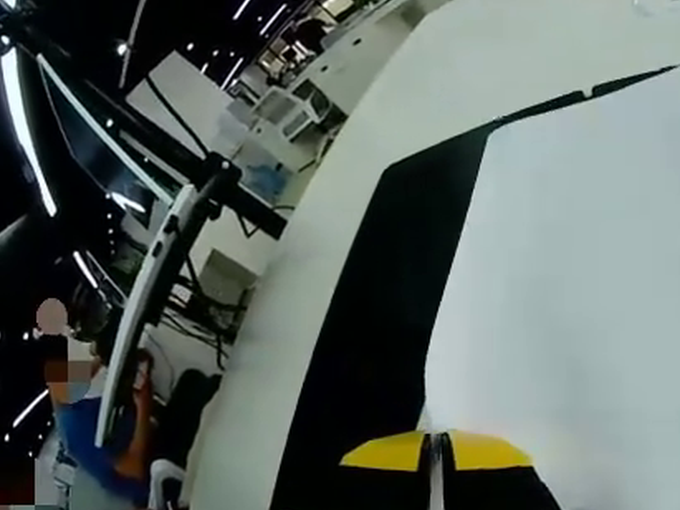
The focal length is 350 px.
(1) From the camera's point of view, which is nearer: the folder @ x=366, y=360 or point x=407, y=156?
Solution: The folder @ x=366, y=360
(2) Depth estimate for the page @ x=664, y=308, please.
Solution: 7.4 cm
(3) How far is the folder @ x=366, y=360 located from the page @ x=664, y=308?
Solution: 14.9 cm
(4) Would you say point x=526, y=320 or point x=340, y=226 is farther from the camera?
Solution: Point x=340, y=226
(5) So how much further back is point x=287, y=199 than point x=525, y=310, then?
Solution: 320.5 cm
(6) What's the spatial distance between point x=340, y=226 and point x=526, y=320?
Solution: 21.5 cm
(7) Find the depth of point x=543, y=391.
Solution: 9.8 cm
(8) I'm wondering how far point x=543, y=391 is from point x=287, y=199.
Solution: 333.4 cm
